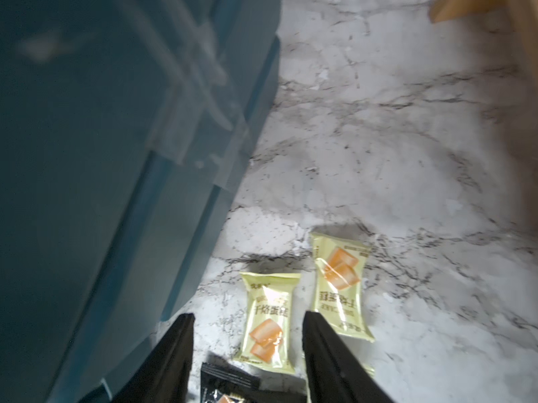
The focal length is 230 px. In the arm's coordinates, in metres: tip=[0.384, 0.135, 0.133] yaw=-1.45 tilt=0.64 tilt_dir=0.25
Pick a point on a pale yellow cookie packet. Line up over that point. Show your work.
Pale yellow cookie packet: at (265, 345)
Where the gripper would land: (255, 284)
Error right in the image: about 0.007 m
Error up in the image: about -0.048 m
Image right, in the arm's axes = (cos(yaw), sin(yaw)) = (cos(-1.45), sin(-1.45)) = (0.121, -0.993)
Image up, in the arm's axes = (-sin(yaw), cos(yaw)) = (0.993, 0.121)
Move = error right * image right + error up * image up = 0.007 * (0.121, -0.993) + (-0.048) * (0.993, 0.121) = (-0.047, -0.013) m
Goal = tip + move = (0.384, 0.135) + (-0.047, -0.013) = (0.337, 0.122) m
Distance to move = sqrt((-0.047)^2 + (-0.013)^2) = 0.049 m
Lined up before the move (within 0.02 m)? 0.049 >= 0.02, so no
